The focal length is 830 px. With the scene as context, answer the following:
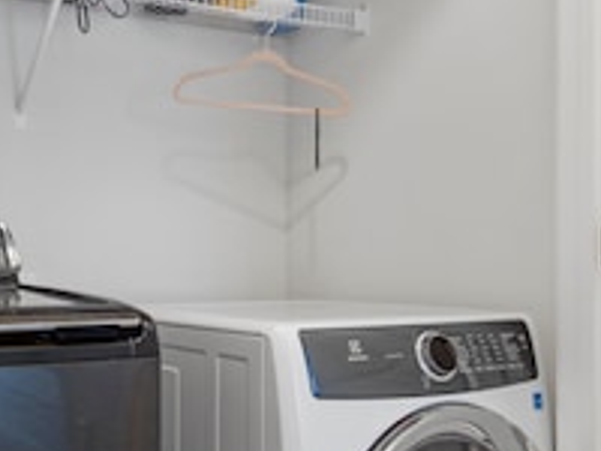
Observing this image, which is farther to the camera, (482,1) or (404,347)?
(482,1)

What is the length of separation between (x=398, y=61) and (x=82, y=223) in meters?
0.91

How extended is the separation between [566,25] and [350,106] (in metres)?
0.68

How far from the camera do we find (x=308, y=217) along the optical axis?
257 centimetres

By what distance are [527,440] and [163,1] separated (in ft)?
4.17

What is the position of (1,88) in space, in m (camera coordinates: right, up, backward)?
(-0.75, 0.35, -2.03)

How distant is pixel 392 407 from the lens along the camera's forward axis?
1.59 m

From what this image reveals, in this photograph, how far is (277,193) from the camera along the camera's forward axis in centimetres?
262

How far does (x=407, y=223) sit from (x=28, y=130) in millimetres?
1005

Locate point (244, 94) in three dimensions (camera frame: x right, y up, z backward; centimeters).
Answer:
(-18, 38, -256)

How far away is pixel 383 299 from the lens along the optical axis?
2.33 meters

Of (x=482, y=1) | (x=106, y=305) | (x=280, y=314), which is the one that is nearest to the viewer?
(x=106, y=305)

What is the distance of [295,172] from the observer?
262 cm

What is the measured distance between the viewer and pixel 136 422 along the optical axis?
47.1 inches

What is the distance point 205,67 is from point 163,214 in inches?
17.8

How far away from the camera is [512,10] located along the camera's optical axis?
2.10 metres

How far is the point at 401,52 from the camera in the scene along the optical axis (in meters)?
2.33

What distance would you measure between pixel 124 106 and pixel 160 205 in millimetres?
291

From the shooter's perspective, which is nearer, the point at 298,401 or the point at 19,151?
the point at 298,401

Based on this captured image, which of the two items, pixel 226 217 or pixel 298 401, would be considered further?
pixel 226 217

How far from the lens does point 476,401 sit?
5.64 ft

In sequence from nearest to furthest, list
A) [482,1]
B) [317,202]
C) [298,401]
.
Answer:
1. [298,401]
2. [482,1]
3. [317,202]

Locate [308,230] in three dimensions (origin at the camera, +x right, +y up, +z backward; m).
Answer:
(0.00, -0.02, -2.56)
